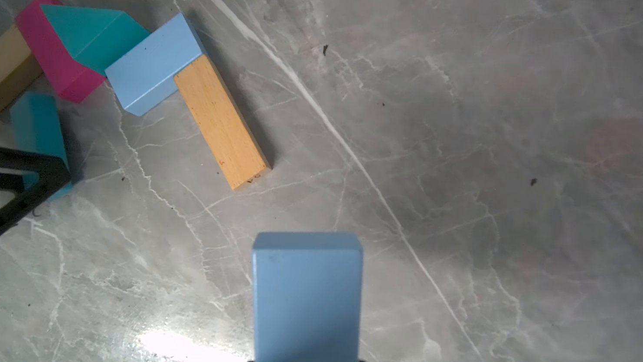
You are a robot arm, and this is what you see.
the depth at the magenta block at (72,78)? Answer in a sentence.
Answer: From the viewpoint of this photo, the magenta block at (72,78) is 18.7 cm away.
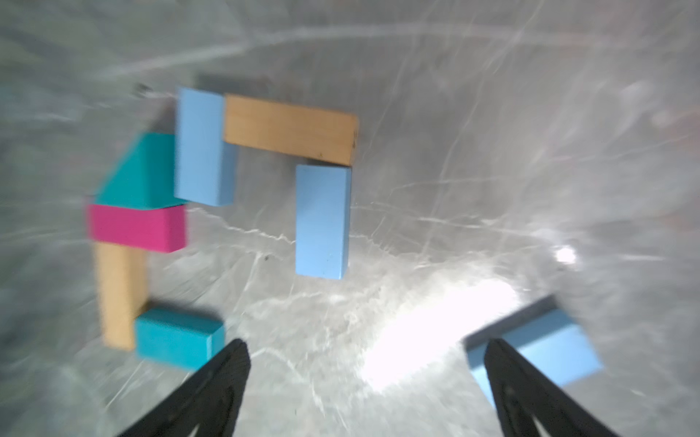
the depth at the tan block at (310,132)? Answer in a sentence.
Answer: From the viewpoint of this photo, the tan block at (310,132) is 13.2 cm away.
